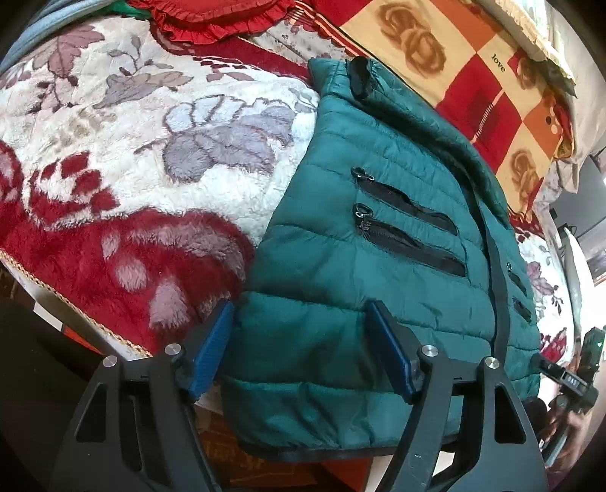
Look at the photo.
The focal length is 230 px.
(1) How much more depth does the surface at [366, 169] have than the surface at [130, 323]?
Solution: It's 62 millimetres deeper.
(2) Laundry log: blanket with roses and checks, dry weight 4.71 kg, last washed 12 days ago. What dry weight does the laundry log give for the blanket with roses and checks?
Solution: 4.71 kg
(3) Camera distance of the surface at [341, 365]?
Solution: The depth is 105 millimetres.
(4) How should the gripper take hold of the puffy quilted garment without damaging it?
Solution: Pinch a fold of the padded fabric gently, keeping the jaws clear of the zippers.
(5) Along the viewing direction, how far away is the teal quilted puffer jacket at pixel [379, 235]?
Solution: Its depth is about 144 millimetres.
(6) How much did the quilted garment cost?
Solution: Can't tell from the photo.
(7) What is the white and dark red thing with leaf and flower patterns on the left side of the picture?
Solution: A fuzzy floral blanket
